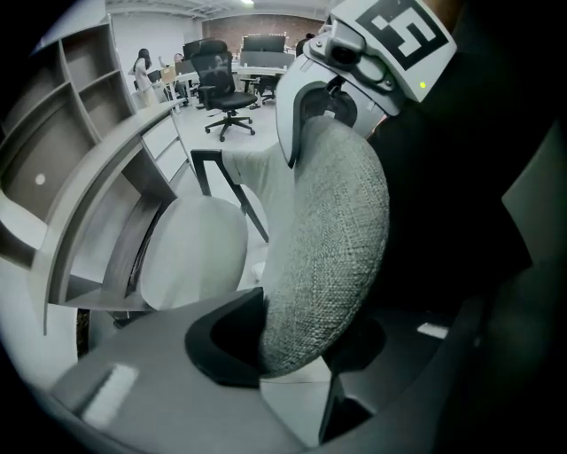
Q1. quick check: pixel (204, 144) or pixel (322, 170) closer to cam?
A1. pixel (322, 170)

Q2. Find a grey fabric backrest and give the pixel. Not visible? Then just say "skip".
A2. (328, 249)

